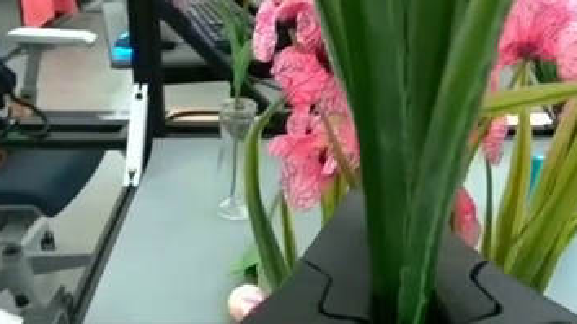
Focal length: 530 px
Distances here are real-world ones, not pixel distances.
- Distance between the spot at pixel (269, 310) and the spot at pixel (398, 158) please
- 1.1 inches.
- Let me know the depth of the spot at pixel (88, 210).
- 82.8 inches.
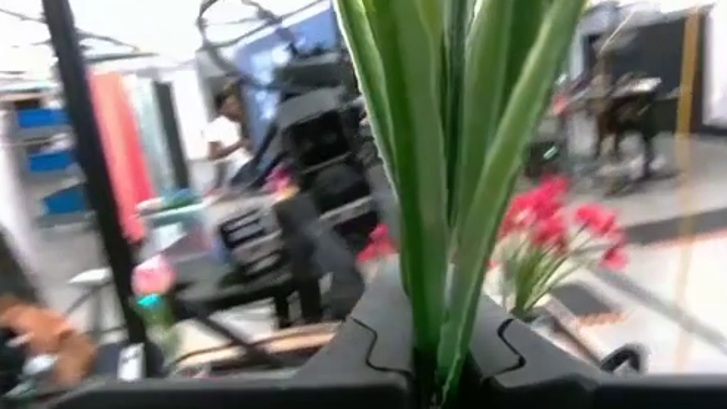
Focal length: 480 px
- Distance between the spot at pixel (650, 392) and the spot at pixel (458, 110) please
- 1.9 inches.
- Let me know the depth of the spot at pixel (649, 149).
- 216.2 inches.
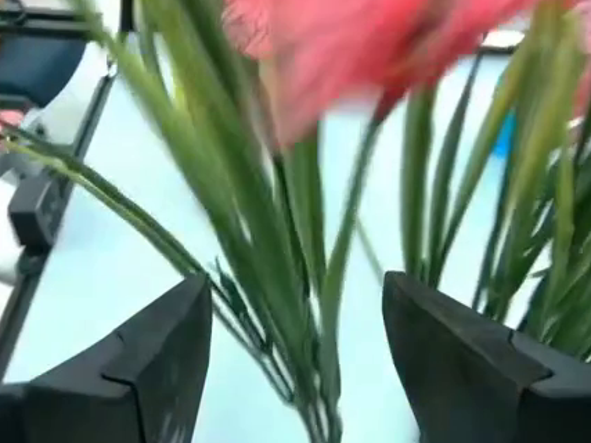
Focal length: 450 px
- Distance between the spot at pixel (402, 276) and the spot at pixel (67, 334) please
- 12.5 inches.
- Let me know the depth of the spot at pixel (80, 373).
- 2.3 inches.
